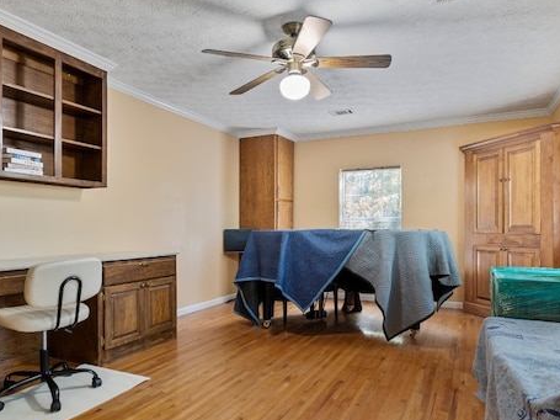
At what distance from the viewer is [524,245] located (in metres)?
4.13

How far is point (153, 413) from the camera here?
2109 mm

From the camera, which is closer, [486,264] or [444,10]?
[444,10]

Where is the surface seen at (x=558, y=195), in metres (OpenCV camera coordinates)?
(2.68, -0.14, 3.80)

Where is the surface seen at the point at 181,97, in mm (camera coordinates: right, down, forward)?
(-1071, -1207, 4219)

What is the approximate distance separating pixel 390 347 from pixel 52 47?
365cm

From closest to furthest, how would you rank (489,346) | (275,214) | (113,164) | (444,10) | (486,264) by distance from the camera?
(489,346)
(444,10)
(113,164)
(486,264)
(275,214)

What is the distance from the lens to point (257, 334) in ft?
12.2

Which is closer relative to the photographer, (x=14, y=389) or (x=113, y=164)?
(x=14, y=389)

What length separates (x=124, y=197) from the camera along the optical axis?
3856mm

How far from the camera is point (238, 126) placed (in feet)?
17.9

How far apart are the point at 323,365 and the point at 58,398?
1777 mm

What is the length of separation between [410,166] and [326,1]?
3.35 m

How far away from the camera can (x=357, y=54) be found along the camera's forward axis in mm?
3259

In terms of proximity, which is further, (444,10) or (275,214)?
(275,214)

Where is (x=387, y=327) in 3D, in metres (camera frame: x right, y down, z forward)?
(0.90, 0.99, 3.23)

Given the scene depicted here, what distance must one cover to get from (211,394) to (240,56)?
2.15 m

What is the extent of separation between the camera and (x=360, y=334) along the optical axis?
374 cm

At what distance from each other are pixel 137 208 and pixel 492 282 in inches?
129

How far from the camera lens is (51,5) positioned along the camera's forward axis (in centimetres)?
253

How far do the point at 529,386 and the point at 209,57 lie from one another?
3.05 metres

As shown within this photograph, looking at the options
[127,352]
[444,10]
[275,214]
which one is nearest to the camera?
[444,10]

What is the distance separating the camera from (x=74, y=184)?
10.3 ft
